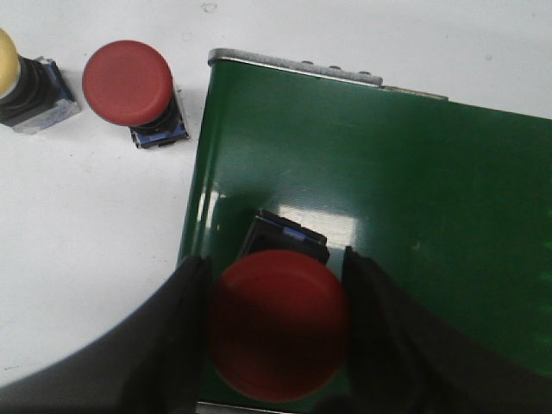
Judging by the image, how wide do you think the red button at pixel <127, 79> is? Answer in m. Round it. -> The true width of the red button at pixel <127, 79> is 0.04 metres.
How far is the red button at pixel <127, 79> from me, looking through this camera? Answer in m. Round it. -> The camera is separated from the red button at pixel <127, 79> by 0.19 metres.
Find the distance between the red button at pixel <127, 79> and the yellow button at pixel <9, 53>. Answer in m. Round it. -> The Euclidean distance from the red button at pixel <127, 79> to the yellow button at pixel <9, 53> measures 0.05 metres.
